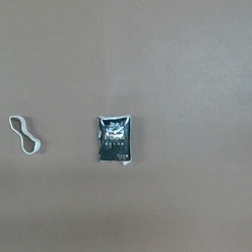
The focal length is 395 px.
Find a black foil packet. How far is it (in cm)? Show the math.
Position in the image: (115, 140)
Endpoints: (114, 117), (115, 161)
Apparent size = √((115 − 114)² + (161 − 117)²) = 44 px
Physical size ≈ 7.2 cm
Depth = focal length × physical size / apparent size = 395 × 7.2 / 44 = 64.6 cm
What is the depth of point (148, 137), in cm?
66.8
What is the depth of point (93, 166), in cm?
67.3
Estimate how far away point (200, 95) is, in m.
0.66
